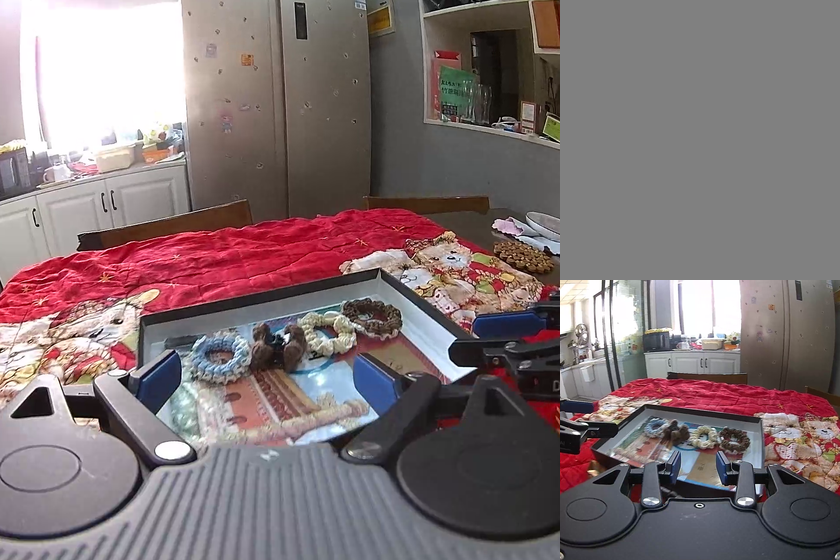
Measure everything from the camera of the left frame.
> What's the depth of the tray at [408, 312] in this frame? Answer in a sentence.
The image puts the tray at [408, 312] at a depth of 0.39 metres.
> Which of the two, pixel [328, 186] or the red blanket at [230, 256], is further from the camera? Answer in a sentence.
Comparing the red blanket at [230, 256] and pixel [328, 186], the more distant object is pixel [328, 186].
> distance from camera to pixel [505, 78]? Answer in a sentence.
In camera coordinates, pixel [505, 78] has a depth of 1.10 metres.
> How far away does pixel [296, 195] sit from the point where this was shot? Answer in a sentence.
Pixel [296, 195] appears at a camera distance of 1.55 metres.
